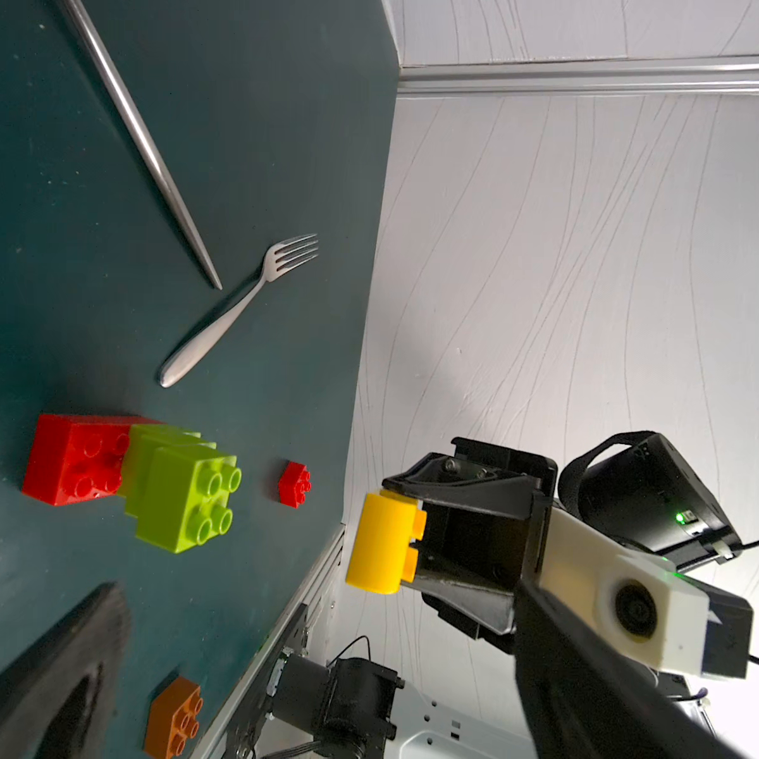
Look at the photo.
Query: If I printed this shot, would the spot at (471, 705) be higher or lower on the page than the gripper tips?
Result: Lower.
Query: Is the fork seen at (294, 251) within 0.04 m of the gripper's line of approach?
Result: Yes.
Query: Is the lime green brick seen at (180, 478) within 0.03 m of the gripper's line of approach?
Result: No.
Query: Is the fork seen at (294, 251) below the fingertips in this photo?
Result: No.
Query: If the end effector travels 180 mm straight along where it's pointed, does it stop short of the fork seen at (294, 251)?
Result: Yes.
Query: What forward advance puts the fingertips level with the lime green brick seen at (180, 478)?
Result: About 2.4 in.
